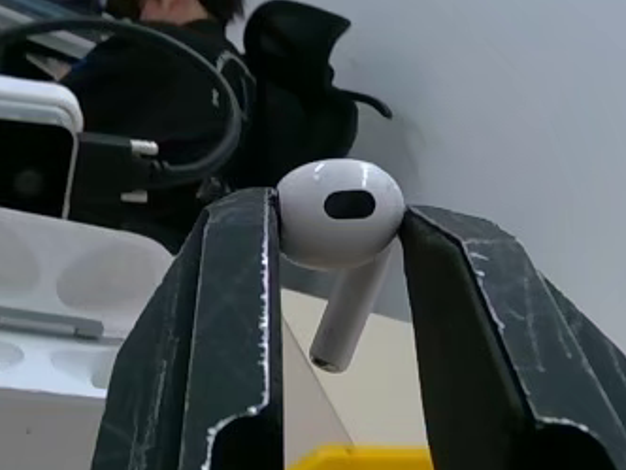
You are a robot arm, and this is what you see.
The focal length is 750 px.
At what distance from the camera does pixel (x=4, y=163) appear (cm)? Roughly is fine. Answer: 20
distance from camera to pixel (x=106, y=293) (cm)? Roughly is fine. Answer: 19
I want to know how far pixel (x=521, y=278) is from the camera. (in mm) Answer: 74
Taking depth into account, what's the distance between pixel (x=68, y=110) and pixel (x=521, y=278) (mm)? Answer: 165
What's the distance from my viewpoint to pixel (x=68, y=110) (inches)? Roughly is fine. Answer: 8
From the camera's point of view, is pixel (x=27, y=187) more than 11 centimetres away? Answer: yes
